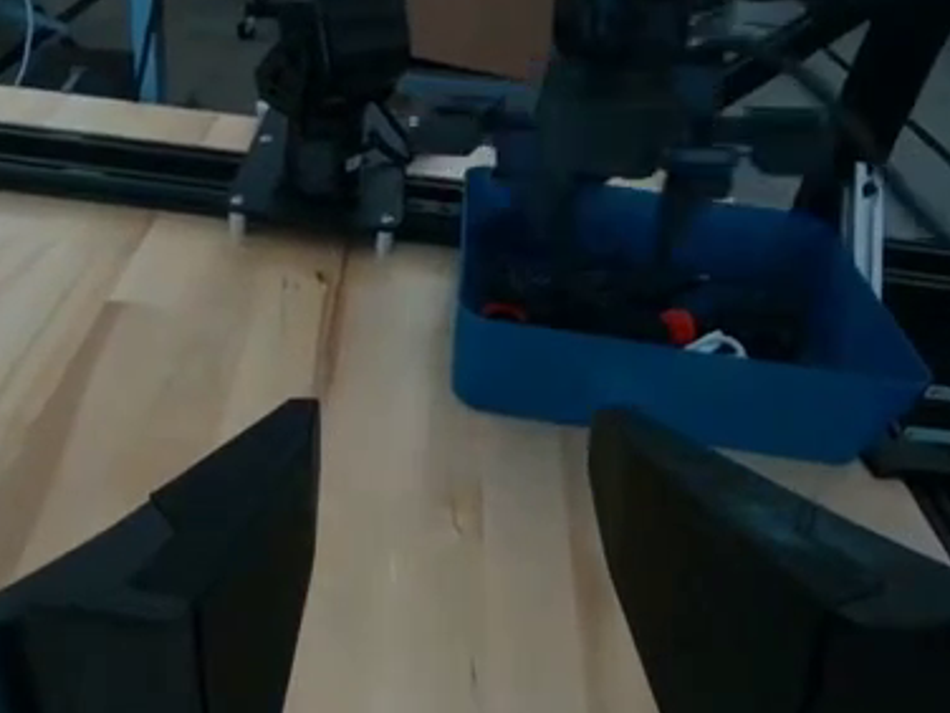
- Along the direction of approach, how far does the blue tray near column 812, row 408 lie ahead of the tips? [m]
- 0.30 m
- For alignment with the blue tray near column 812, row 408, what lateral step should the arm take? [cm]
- 21 cm to the right
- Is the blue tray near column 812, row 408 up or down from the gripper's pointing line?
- down
